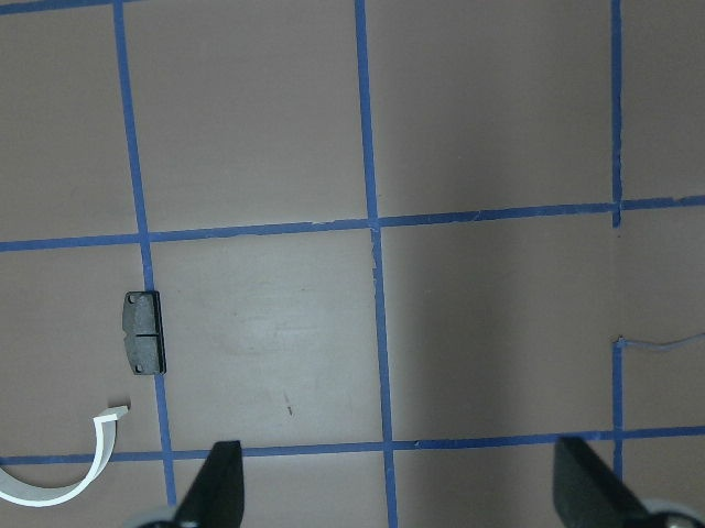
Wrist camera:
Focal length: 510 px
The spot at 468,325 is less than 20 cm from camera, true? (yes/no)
No.
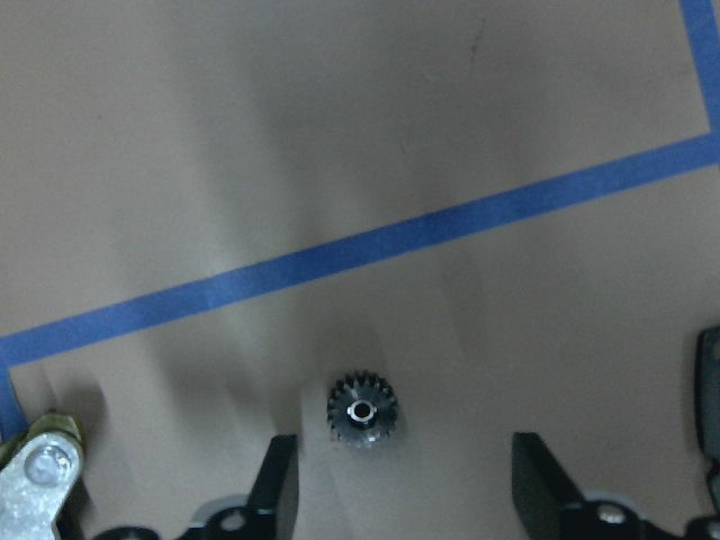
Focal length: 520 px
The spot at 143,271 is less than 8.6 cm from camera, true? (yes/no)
No.
